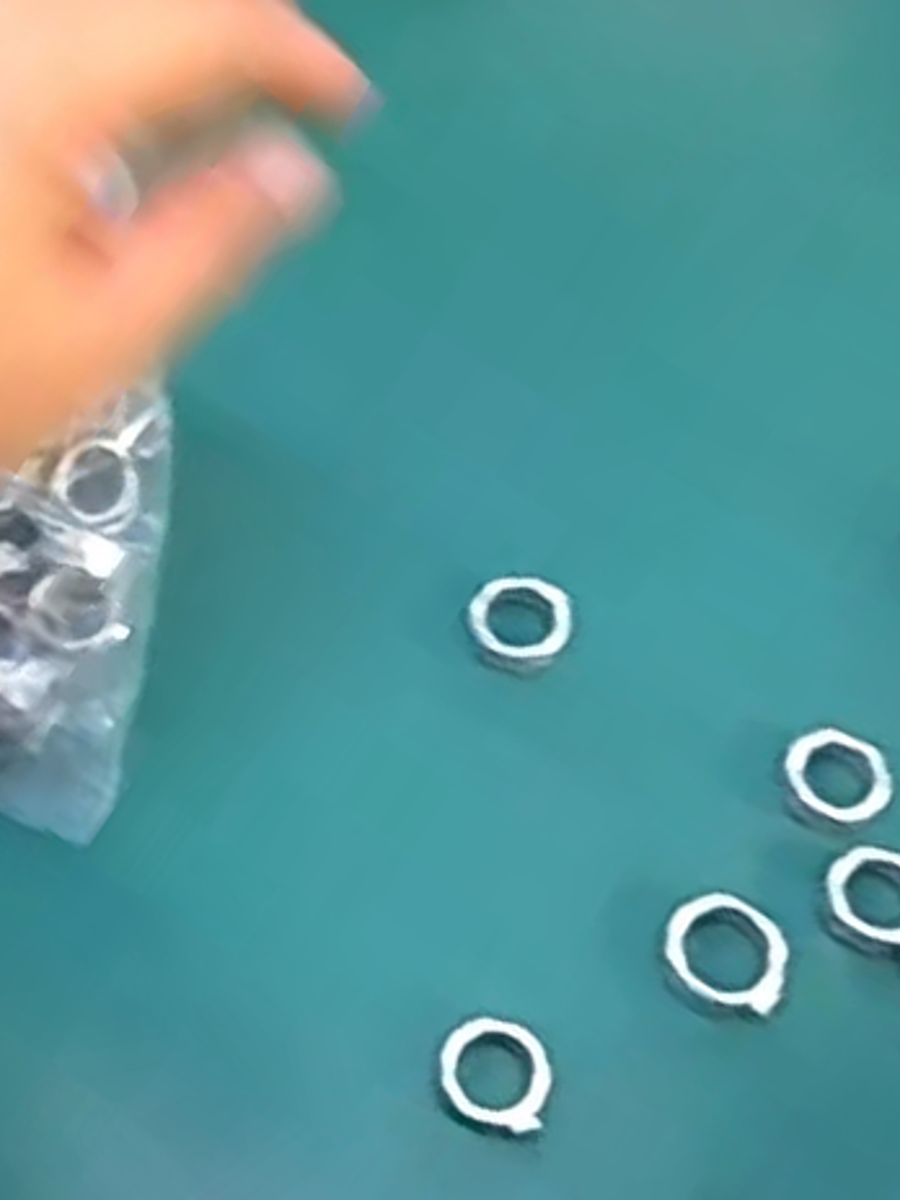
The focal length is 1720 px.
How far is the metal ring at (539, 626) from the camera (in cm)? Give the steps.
Edges: (463, 621), (575, 621)
True span: about 2.5 cm
Apparent span = 575 - 463 = 112 px
Depth = focal length * true span / apparent span = 1720 * 2.5 / 112 = 38.4 cm
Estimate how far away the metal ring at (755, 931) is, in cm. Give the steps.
Edges: (661, 952), (789, 952)
True span: about 2.6 cm
Apparent span = 789 - 661 = 128 px
Depth = focal length * true span / apparent span = 1720 * 2.6 / 128 = 34.9 cm
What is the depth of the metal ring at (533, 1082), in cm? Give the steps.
Edges: (493, 1017), (493, 1132)
True span: about 2.3 cm
Apparent span = 1132 - 1017 = 115 px
Depth = focal length * true span / apparent span = 1720 * 2.3 / 115 = 34.4 cm
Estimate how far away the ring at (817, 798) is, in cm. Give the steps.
Edges: (781, 774), (892, 775)
True span: about 2.4 cm
Apparent span = sqrt((892 - 781)^2 + (775 - 774)^2) = 111 px
Depth = focal length * true span / apparent span = 1720 * 2.4 / 111 = 37.2 cm
